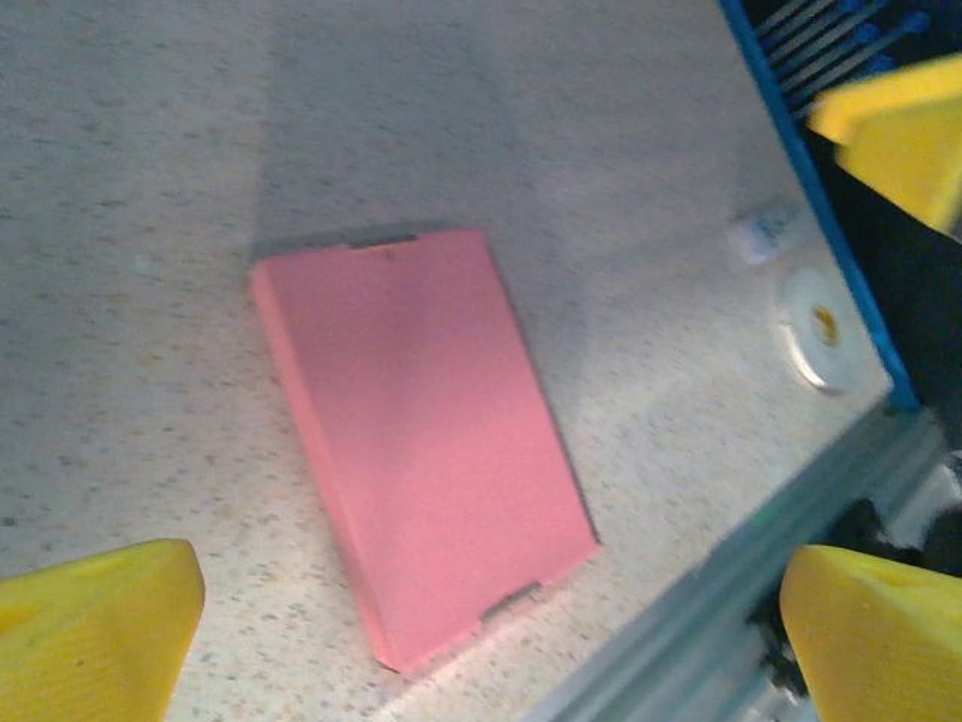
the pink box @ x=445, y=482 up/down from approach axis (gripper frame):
11.2 centimeters down
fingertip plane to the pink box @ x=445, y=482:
16.2 centimeters
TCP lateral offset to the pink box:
2.2 centimeters to the left
